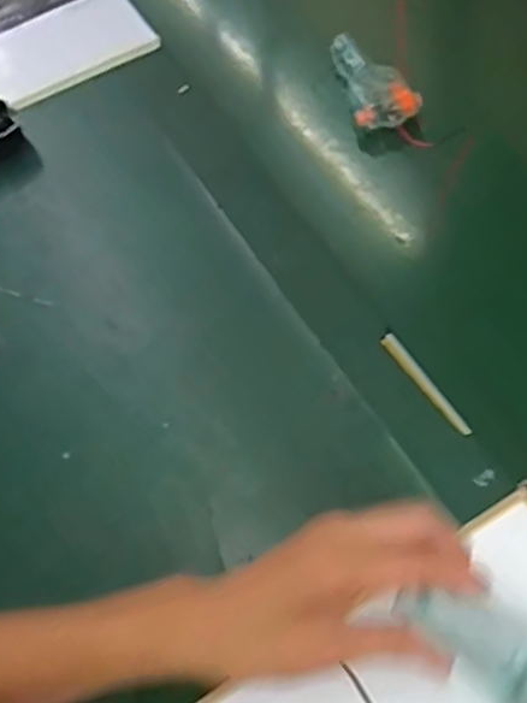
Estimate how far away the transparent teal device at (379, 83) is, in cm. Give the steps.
Edges: (333, 39), (410, 121)
Physical span ≈ 10.8 cm
Span in pixels = √((410 − 333)² + (121 − 39)²) = 112 px
Focal length ≈ 720 px
Distance = focal length × physical span / span in pixels = 720 × 10.8 / 112 = 69.4 cm
